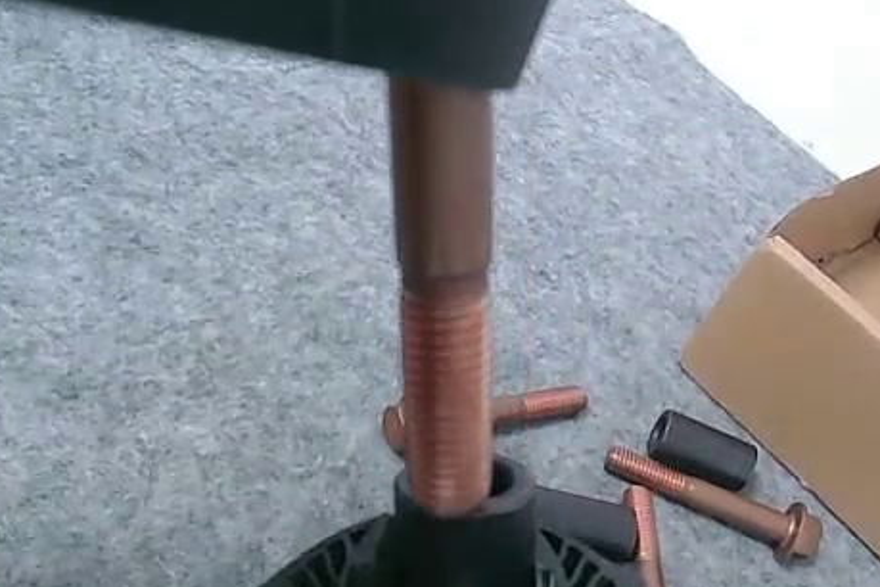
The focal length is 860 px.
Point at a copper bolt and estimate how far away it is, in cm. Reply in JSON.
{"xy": [792, 532], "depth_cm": 28.9}
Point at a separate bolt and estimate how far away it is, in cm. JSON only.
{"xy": [532, 407], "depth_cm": 29.0}
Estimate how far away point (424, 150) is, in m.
0.089
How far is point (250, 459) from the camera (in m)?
0.253
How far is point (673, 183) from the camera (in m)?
0.421
